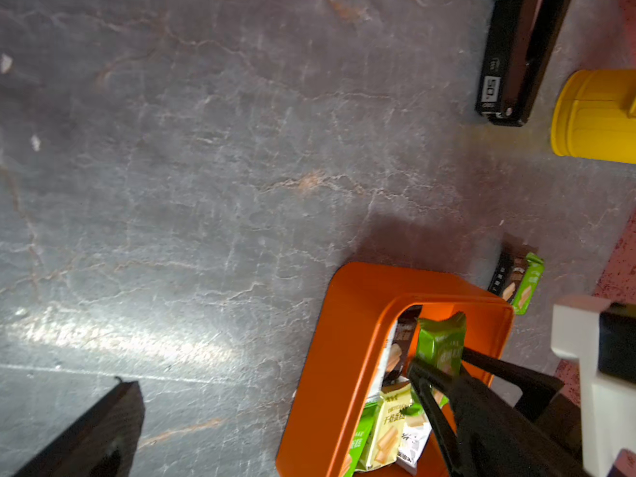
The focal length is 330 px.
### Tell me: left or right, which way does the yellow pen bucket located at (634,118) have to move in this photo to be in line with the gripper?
Left

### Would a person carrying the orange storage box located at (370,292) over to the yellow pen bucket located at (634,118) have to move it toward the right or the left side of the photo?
Right

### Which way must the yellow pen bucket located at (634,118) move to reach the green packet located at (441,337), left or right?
Left

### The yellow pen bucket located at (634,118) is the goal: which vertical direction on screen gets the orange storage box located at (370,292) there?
Up

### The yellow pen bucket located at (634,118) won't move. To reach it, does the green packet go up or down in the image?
Up

